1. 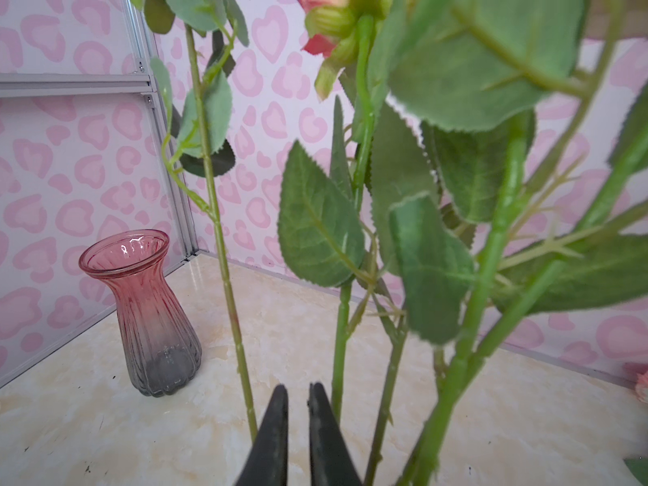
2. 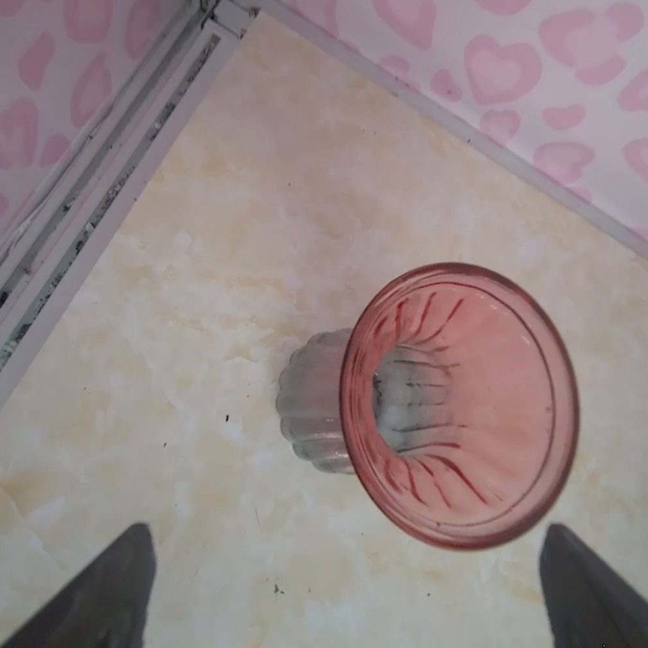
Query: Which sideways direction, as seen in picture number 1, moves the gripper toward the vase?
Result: left
